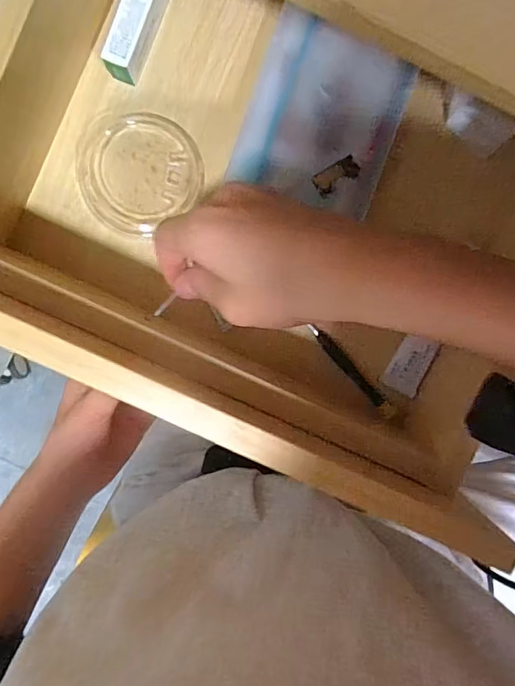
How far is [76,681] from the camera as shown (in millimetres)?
218

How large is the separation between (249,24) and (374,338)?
0.245 metres

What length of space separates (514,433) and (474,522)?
0.071 meters

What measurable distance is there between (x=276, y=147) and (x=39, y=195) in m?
0.176

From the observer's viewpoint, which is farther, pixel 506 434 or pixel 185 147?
pixel 185 147

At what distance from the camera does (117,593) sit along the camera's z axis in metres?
0.289

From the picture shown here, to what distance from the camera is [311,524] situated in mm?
326

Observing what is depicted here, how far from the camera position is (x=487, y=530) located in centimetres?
27.2

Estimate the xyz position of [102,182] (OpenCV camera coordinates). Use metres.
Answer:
(-0.115, -0.118, 0.353)

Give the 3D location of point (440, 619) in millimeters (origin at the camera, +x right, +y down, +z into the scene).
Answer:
(95, 144, 249)

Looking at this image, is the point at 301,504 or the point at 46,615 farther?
the point at 301,504

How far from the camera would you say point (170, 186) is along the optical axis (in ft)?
1.151

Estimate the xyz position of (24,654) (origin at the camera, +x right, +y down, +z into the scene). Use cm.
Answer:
(-12.1, 16.2, 24.9)

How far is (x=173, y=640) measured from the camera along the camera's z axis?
0.241 meters

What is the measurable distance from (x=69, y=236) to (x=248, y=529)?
250 millimetres

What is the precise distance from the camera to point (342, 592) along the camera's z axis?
0.859 ft

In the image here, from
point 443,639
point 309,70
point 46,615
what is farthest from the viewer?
point 309,70

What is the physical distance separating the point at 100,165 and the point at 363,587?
330 millimetres

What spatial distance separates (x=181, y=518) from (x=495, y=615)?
0.663ft

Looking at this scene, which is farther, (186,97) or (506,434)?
(186,97)

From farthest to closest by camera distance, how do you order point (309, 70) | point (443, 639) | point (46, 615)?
1. point (309, 70)
2. point (46, 615)
3. point (443, 639)

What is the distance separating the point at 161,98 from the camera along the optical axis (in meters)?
0.347

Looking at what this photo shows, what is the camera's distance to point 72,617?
27.3 cm
